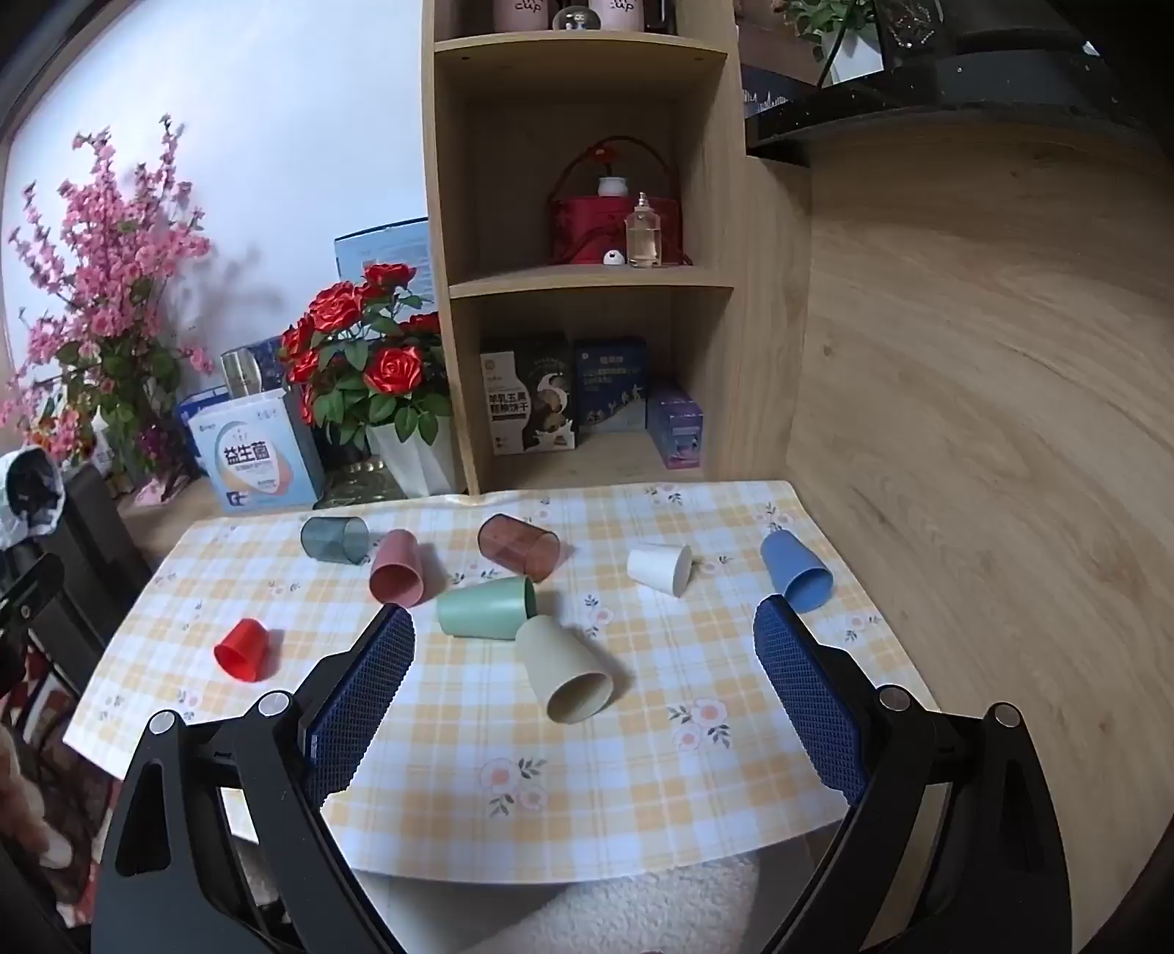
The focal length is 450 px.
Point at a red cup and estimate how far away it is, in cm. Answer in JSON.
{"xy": [242, 650], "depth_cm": 40.8}
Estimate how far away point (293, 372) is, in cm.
54.4
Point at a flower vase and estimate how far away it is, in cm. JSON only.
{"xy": [425, 472], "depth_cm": 72.5}
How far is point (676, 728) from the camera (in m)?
0.395
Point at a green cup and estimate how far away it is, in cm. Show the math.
Position in the image: (486, 610)
Opposite edges: (484, 582), (488, 639)
Size in pixels = sqrt((488 - 484)**2 + (639 - 582)**2) = 57 px
Physical size ~ 6.4 cm
Depth = focal length * physical size / size in pixels = 450 * 6.4 / 57 = 50.5 cm
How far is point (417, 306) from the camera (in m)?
0.620
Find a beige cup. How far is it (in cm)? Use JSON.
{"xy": [552, 674], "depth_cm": 38.9}
